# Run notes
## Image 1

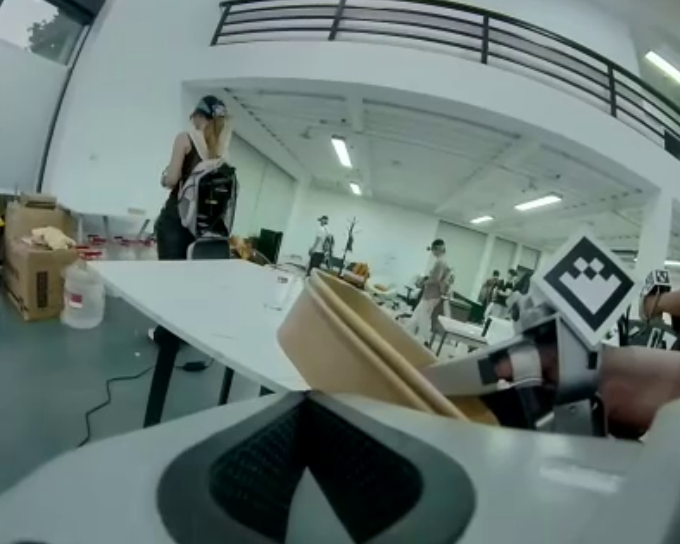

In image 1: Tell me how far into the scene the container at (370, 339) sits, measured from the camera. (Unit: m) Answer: 0.13 meters
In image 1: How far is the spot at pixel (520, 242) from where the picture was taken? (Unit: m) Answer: 5.01 meters
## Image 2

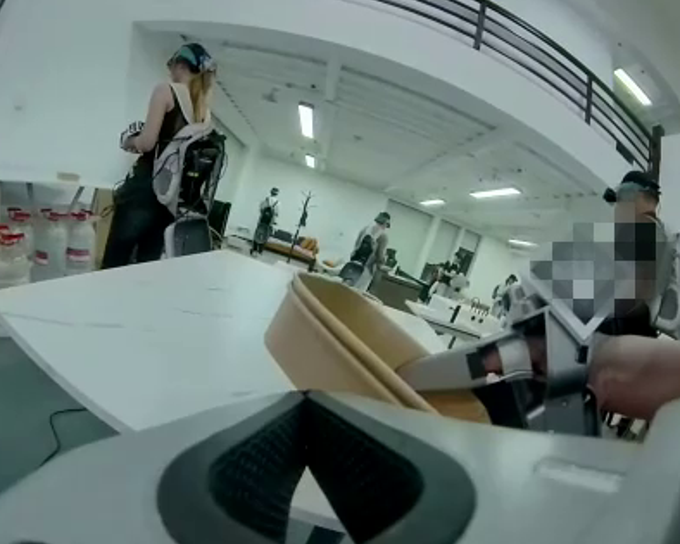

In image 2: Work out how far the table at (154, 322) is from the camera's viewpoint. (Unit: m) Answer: 0.28 meters
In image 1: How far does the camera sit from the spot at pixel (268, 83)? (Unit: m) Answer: 2.39 meters
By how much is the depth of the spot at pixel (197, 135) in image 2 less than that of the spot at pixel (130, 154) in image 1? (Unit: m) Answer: 1.11 meters
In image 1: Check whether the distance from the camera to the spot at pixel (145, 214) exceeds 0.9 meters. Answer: Yes
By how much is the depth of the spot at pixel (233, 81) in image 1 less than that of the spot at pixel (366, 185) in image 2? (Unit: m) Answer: 2.52 meters
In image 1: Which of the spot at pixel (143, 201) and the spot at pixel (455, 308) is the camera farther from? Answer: The spot at pixel (455, 308)
